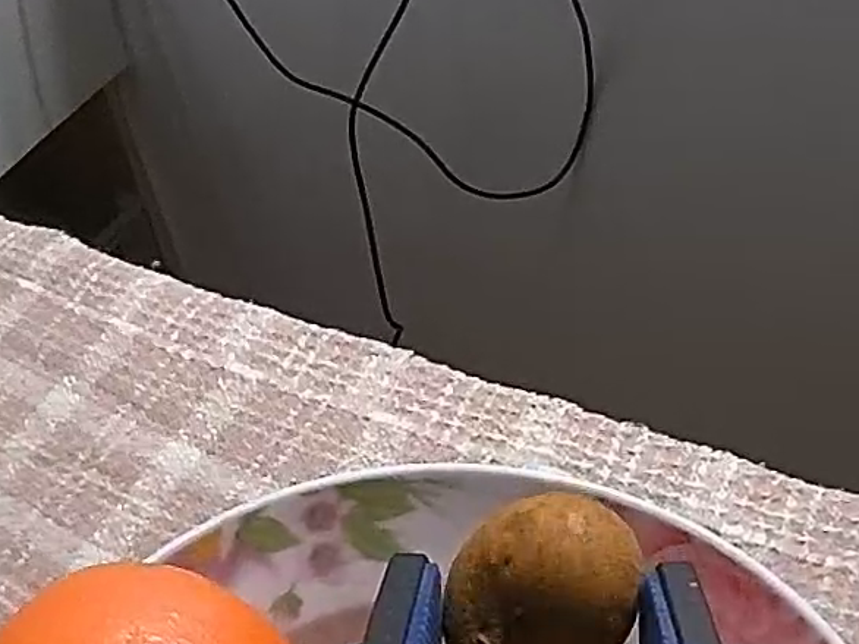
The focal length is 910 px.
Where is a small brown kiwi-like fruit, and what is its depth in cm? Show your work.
Position in the image: (544, 580)
Edge pixels: (446, 592), (636, 592)
Size in pixels = 636 - 446 = 190 px
True size ~ 2.5 cm
Distance from the camera = focal length * true size / size in pixels = 910 * 2.5 / 190 = 12.0 cm
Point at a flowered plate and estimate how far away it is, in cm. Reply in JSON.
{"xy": [308, 553], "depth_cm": 18.2}
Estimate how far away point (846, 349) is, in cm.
55.6
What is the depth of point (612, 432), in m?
0.239
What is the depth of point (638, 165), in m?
0.521
